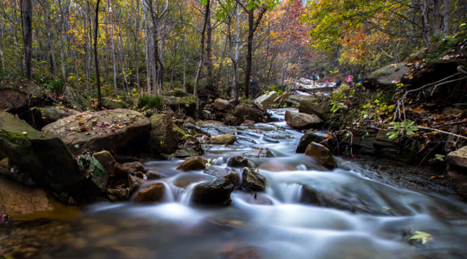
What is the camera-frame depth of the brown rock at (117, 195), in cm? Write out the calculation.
Edges: (106, 193), (129, 194)
Real size parallel to the image plane ~ 34.7 cm
Size in the image = sqrt((129 - 106)**2 + (194 - 193)**2) = 23 px
Focal length ~ 210 px
Depth = focal length * real size / size in the image = 210 * 34.7 / 23 = 316.8 cm
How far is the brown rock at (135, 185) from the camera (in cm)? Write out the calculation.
Edges: (130, 174), (130, 194)
Real size parallel to the image plane ~ 35.0 cm
Size in the image = 194 - 174 = 20 px
Depth = focal length * real size / size in the image = 210 * 35.0 / 20 = 367.5 cm
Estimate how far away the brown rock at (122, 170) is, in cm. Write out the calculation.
Edges: (113, 170), (128, 170)
Real size parallel to the image plane ~ 24.7 cm
Size in the image = 128 - 113 = 15 px
Depth = focal length * real size / size in the image = 210 * 24.7 / 15 = 345.8 cm
